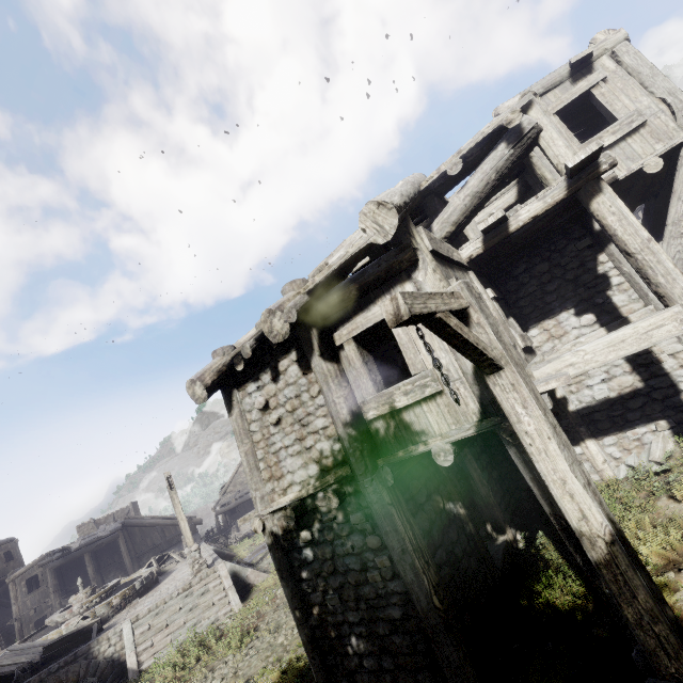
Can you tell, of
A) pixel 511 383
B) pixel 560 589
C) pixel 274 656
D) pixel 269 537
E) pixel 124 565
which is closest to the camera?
pixel 511 383

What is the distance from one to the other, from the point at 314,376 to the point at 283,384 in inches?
31.4

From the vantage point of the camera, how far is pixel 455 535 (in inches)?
233

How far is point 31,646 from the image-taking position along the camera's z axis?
44.6 feet

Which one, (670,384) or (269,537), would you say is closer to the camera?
(269,537)

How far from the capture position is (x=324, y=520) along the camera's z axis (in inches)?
225

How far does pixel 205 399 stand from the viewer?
21.9 ft

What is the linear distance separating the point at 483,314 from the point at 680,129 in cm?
749

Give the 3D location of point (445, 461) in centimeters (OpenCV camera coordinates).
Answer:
(141, 163, 463)

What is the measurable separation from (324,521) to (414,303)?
4.71 m

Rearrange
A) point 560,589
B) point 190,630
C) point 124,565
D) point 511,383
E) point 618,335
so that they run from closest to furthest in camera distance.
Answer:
point 511,383 < point 560,589 < point 618,335 < point 190,630 < point 124,565

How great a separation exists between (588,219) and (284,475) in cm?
837

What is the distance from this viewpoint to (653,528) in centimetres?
532

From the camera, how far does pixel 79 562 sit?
27547 millimetres

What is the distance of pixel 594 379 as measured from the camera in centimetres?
758

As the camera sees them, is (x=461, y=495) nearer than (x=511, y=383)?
No

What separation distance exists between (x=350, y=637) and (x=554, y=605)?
3161mm

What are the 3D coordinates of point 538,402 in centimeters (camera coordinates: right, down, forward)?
(177, 55, 308)

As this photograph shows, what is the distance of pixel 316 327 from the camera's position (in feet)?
19.2

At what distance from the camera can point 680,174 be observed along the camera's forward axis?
6781mm

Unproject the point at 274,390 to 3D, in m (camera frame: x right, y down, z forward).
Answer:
(-1.29, 0.94, 6.58)

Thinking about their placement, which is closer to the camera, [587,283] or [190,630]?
[587,283]

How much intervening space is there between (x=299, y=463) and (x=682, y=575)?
553 centimetres
